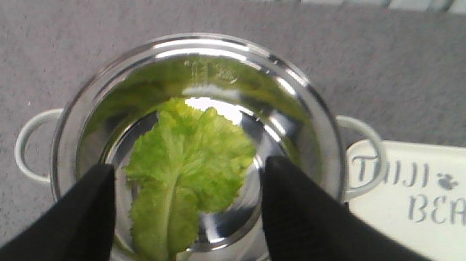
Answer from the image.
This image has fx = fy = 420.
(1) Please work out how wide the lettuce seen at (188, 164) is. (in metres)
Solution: Roughly 0.099 metres.
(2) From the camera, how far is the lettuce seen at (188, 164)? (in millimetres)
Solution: Roughly 388 millimetres.
